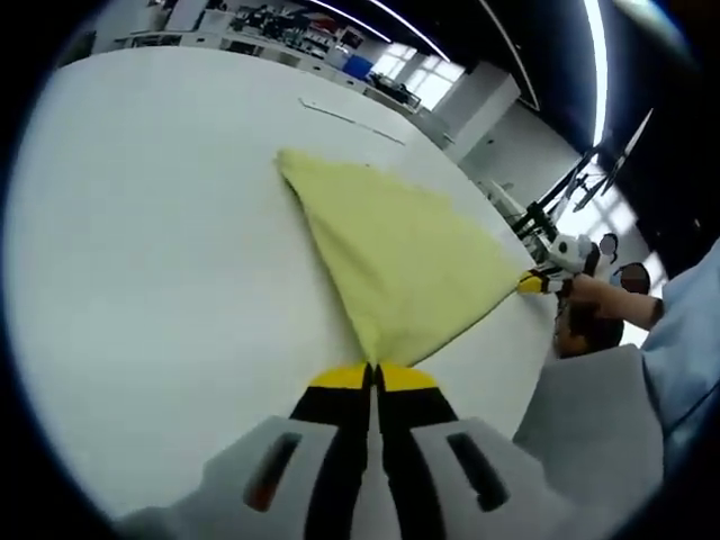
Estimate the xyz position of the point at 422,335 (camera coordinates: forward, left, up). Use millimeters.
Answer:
(165, -38, -52)

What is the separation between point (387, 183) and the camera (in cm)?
29.0

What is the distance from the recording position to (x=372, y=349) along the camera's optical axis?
136 millimetres

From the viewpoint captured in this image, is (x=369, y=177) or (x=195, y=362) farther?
(x=369, y=177)

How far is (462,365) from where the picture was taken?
177 millimetres

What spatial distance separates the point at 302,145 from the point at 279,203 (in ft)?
0.423

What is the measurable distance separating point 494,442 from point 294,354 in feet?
0.331

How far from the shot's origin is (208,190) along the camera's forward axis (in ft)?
0.467

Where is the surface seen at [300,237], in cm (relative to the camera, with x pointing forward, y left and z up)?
(16.6, 5.0, 1.9)

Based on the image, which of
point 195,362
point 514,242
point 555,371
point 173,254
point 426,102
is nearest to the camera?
point 195,362

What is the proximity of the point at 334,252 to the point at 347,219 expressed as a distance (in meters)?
0.041

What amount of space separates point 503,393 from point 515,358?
0.069 meters

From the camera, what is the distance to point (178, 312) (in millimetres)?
88

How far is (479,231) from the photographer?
0.415 meters

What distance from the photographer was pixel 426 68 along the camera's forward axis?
13.592ft

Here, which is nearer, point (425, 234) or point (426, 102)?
point (425, 234)

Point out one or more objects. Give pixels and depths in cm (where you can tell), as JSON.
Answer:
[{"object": "pale yellow garment", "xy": [394, 259], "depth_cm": 19.8}, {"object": "white table", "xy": [146, 259]}]

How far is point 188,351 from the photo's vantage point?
0.081 m
